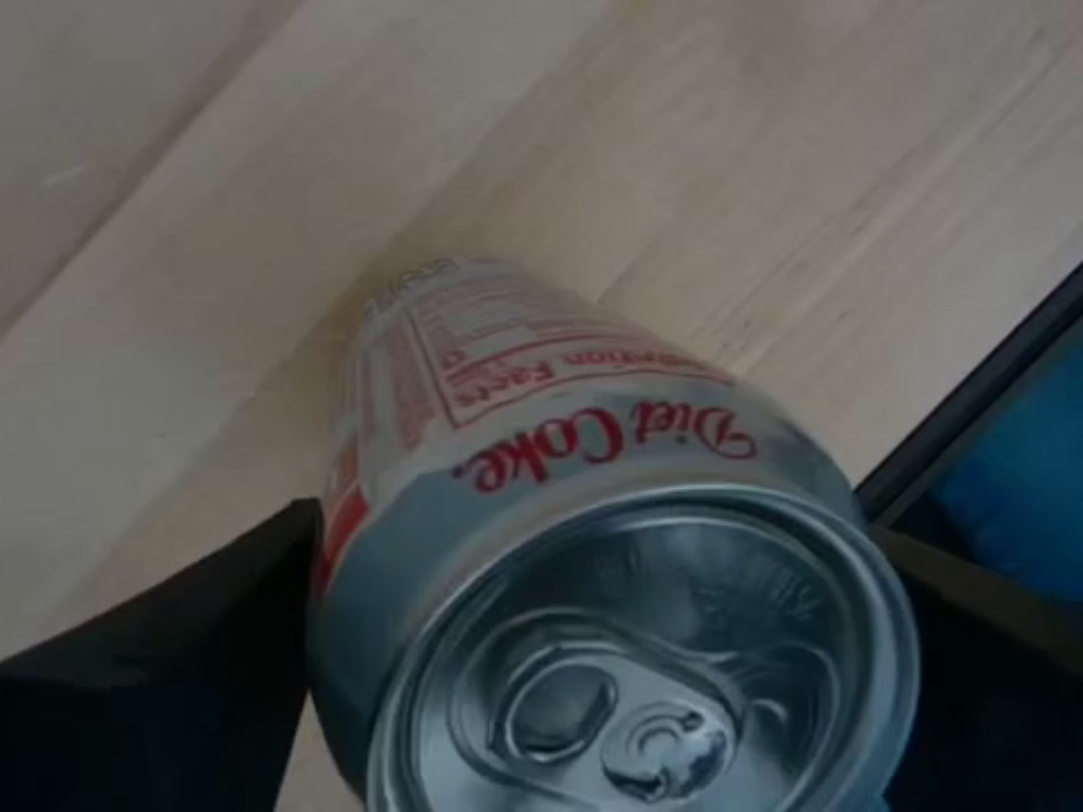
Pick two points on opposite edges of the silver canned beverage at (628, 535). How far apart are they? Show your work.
Actual span ≈ 5.5 cm
Endpoints: (323, 535), (865, 535)
Span in the image = 865 − 323 = 542 px
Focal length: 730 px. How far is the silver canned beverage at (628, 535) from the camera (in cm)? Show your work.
Distance from the camera = focal length × actual span / span in the image = 730 × 5.5 / 542 = 7.4 cm
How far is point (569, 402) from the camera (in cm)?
7.1
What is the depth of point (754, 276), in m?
0.197
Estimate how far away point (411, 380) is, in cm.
8.9
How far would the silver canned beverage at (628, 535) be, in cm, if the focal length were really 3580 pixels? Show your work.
Distance from the camera = focal length × actual span / span in the image = 3580 × 5.5 / 542 = 36.3 cm
